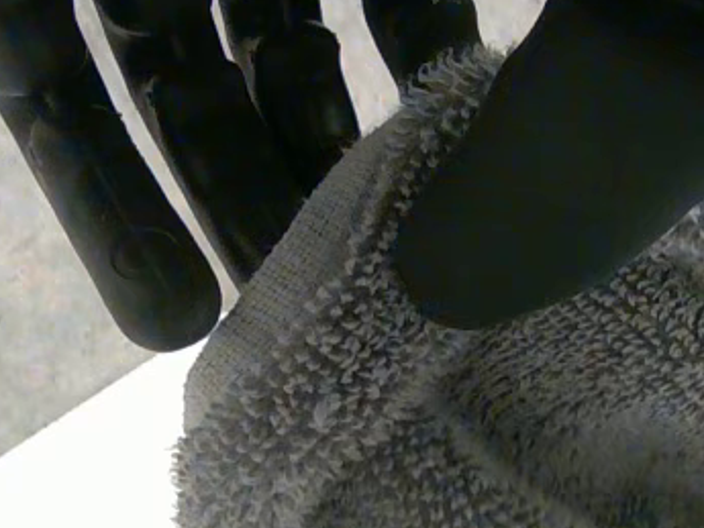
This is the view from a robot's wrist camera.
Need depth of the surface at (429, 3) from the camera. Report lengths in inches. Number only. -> 6.2
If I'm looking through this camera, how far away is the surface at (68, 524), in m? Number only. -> 0.482
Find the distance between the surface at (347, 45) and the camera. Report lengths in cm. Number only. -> 78.3
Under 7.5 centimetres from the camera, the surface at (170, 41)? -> no
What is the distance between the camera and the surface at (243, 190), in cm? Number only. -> 13.9
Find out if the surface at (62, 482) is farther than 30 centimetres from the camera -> yes
